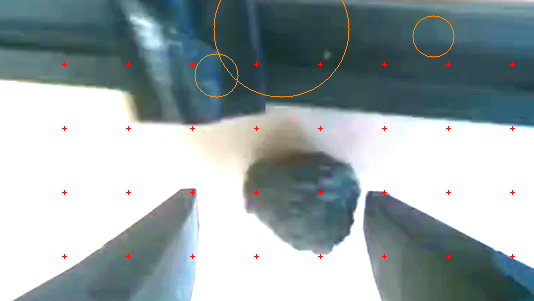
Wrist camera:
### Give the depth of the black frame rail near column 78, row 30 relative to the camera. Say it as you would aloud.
Eighty-four millimetres.

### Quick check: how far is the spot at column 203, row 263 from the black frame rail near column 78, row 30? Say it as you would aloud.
Seventy-five millimetres.

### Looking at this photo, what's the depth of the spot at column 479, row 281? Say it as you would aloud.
Sixty-six millimetres.

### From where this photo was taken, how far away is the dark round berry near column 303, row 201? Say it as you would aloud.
One hundred two millimetres.

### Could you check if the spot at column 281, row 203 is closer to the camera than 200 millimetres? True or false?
True.

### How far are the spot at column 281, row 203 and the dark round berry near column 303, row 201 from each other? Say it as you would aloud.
Five millimetres.

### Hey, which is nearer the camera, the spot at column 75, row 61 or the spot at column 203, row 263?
The spot at column 75, row 61.

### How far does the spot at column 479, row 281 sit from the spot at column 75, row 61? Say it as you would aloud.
Seventy-eight millimetres.

